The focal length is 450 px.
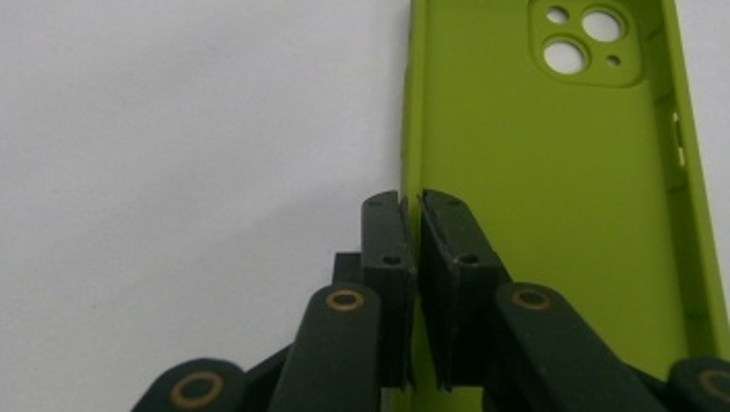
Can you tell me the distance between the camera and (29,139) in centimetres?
12.2

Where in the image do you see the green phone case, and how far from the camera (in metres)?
(555,194), 0.109 metres

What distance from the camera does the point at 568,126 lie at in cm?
11.6

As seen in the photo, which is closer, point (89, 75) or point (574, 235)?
point (574, 235)

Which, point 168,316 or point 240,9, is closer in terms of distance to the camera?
point 168,316

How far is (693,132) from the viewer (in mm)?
107

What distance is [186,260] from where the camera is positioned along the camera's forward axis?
112mm

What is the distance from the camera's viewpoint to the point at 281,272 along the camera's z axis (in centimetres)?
11.2

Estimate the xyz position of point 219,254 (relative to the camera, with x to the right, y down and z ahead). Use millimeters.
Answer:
(-37, 12, 113)

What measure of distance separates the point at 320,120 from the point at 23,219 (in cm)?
8.2

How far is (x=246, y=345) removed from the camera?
0.347 feet

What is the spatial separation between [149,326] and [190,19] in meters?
0.091

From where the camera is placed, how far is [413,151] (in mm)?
105

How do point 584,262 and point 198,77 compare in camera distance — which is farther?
point 198,77

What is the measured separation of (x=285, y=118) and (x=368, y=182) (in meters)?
0.030

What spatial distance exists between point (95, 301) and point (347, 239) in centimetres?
6.3

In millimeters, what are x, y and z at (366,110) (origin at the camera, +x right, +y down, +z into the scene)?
(0, -27, 127)

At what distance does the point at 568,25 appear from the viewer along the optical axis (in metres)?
0.130
